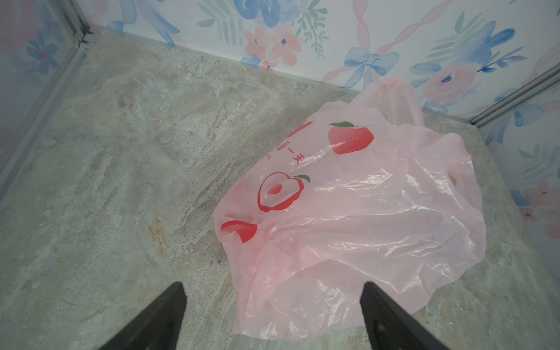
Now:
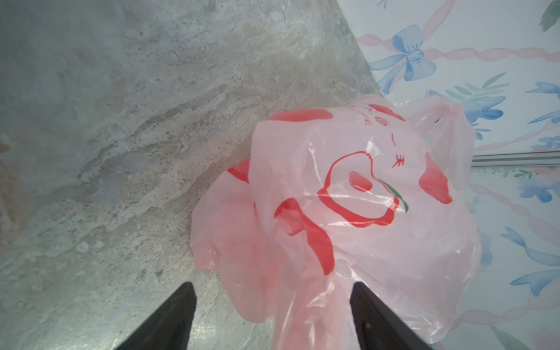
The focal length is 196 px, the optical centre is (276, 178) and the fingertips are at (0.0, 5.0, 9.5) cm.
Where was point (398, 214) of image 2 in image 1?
[305, 187]
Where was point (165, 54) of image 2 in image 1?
[200, 166]
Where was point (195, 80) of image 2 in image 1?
[214, 169]
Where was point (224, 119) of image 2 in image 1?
[233, 179]
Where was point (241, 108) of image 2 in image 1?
[241, 169]
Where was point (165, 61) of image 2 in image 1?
[200, 168]
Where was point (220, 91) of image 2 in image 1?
[227, 167]
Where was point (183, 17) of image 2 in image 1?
[203, 148]
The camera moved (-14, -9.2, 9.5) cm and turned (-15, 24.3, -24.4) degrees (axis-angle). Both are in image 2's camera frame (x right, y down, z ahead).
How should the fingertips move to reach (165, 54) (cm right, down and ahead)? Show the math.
Match in image 1: (200, 166)
Lens distortion: small
Without the rotation = (200, 166) rotated by (15, -24.3, 24.4) degrees = (98, 33)
Shift in x = 98 - 165 = -67 px
Pixels from centre = 98 - 276 = -178 px
Depth = (focal length * move right - pixels from centre * move ahead) / shift = (196 * (-14) - (-178) * 9.5) / (-67) = (-2744 - (-1691)) / (-67) = -1053 / (-67) = 15.7 cm
Right of the camera: about -8.9 cm
Down from the camera: about -9.3 cm
From the fingertips = (right, down, depth) - fingertips = (-8.9, -9.3, 15.7) - (0.0, 5.0, 9.5) = (-8.9, -14.3, 6.2) cm
Between the fingers? no
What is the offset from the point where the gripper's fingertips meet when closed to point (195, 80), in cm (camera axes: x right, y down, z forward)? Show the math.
Match in image 1: (214, 169)
Lens distortion: small
Without the rotation = (214, 169) rotated by (15, -24.3, 24.4) degrees = (120, 50)
Shift in x = 120 - 195 = -75 px
Pixels from centre = 120 - 276 = -156 px
Depth = (focal length * move right - pixels from centre * move ahead) / shift = (196 * (-14) - (-156) * 9.5) / (-75) = (-2744 - (-1482)) / (-75) = -1262 / (-75) = 16.8 cm
Right of the camera: about -6.9 cm
Down from the camera: about -7.9 cm
From the fingertips = (right, down, depth) - fingertips = (-6.9, -7.9, 16.8) - (0.0, 5.0, 9.5) = (-6.9, -12.9, 7.3) cm
Between the fingers? no
